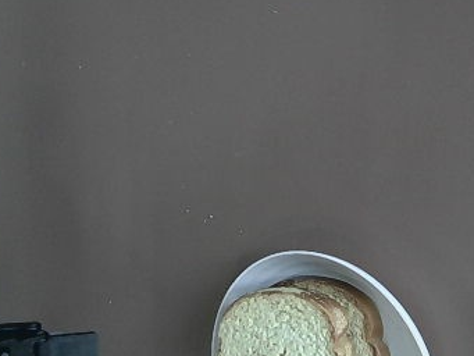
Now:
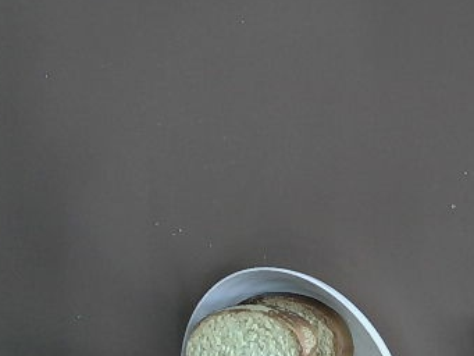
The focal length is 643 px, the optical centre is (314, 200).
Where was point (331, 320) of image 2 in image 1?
[361, 302]
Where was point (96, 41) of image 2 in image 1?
[129, 32]
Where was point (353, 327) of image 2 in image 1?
[383, 309]
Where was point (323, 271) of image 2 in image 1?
[352, 254]
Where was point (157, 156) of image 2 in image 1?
[189, 144]
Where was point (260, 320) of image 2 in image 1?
[292, 302]
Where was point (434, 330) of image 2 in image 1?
[463, 311]
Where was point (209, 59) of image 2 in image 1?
[241, 48]
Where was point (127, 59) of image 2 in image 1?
[159, 49]
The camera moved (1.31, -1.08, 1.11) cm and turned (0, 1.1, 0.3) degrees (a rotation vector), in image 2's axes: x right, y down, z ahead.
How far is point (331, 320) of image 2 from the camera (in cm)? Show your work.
Match in image 1: (361, 302)
Lens distortion: small
Without the rotation = (361, 302) rotated by (0, -1.1, -0.3) degrees = (349, 302)
Parallax in x = 349 − 331 = 18 px
Pixels from centre = 349 − 314 = 35 px
Depth = (focal length × move right − pixels from centre × move ahead) / parallax = (643 × 1.31 − 35 × 1.11) / 18 = (842.33 − 38.85) / 18 = 803.48 / 18 = 44.6 cm
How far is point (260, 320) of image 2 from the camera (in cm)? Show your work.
Match in image 1: (292, 302)
Lens distortion: small
Without the rotation = (292, 302) rotated by (0, -1.1, -0.3) degrees = (280, 302)
Parallax in x = 280 − 260 = 20 px
Pixels from centre = 280 − 314 = -34 px
Depth = (focal length × move right − pixels from centre × move ahead) / parallax = (643 × 1.31 − (-34) × 1.11) / 20 = (842.33 − (-37.74)) / 20 = 880.07 / 20 = 44.0 cm
